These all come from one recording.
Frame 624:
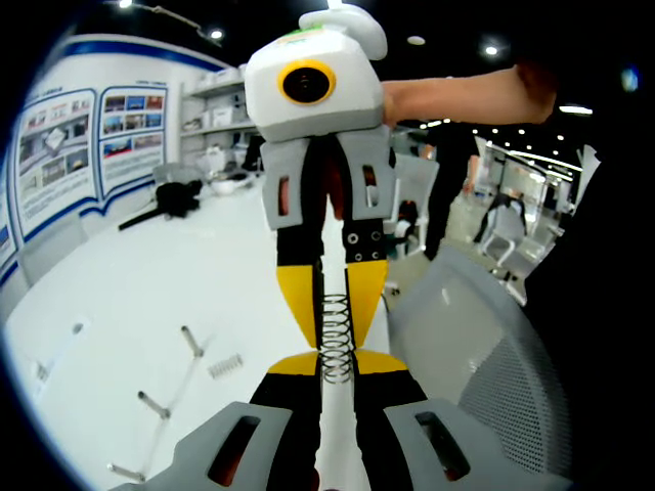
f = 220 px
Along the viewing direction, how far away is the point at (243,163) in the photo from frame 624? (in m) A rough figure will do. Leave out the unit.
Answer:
2.1
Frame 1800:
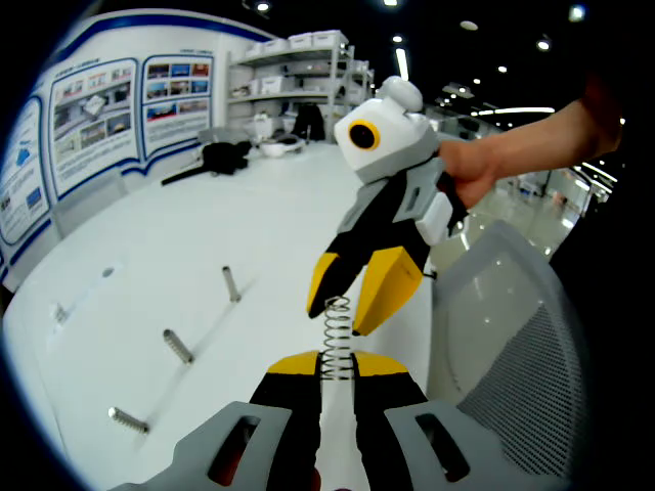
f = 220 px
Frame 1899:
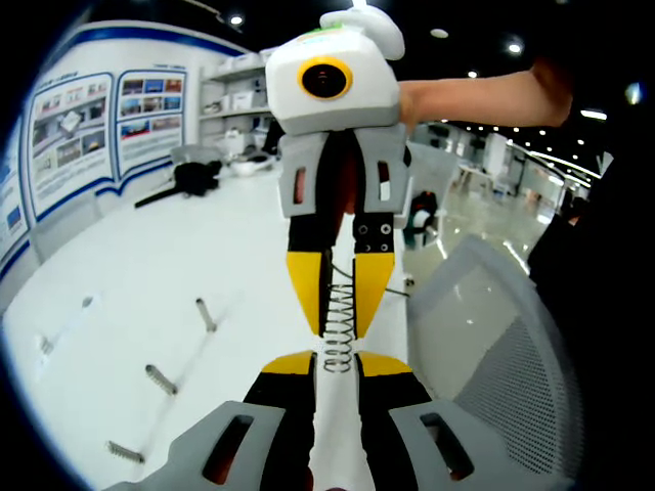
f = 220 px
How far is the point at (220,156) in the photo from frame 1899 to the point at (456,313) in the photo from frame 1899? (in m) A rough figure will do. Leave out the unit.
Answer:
1.5
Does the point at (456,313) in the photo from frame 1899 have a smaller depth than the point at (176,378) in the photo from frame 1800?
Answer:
nope
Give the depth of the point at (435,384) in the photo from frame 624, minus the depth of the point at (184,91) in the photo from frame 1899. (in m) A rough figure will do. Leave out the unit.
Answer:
-1.3
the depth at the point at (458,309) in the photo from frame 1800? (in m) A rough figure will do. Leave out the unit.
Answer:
0.3
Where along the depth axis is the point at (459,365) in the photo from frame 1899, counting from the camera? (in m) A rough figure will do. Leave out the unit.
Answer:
0.2
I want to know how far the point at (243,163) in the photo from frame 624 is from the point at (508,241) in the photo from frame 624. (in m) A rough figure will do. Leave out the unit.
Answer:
2.7
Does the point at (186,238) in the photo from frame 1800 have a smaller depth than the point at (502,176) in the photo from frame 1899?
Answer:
yep
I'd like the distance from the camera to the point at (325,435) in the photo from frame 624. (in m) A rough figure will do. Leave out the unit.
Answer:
0.2
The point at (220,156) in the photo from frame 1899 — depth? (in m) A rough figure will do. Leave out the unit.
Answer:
1.2
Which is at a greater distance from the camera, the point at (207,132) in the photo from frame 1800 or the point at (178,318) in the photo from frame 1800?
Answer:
point at (207,132) in the photo from frame 1800
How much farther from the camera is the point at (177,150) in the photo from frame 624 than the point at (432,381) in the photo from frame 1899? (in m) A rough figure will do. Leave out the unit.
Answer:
1.8
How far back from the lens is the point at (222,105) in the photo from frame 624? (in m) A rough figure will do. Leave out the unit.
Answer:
2.5
